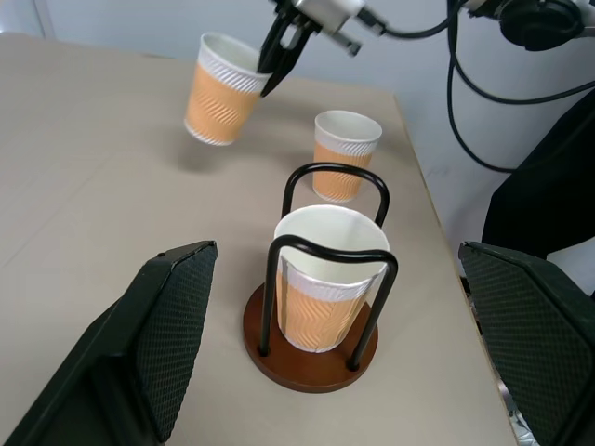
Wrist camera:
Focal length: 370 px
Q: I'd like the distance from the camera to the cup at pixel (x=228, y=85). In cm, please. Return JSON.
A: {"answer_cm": 33.0}
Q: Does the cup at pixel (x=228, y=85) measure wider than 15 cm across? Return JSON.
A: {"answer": false}
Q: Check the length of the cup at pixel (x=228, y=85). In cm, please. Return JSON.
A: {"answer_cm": 10.4}
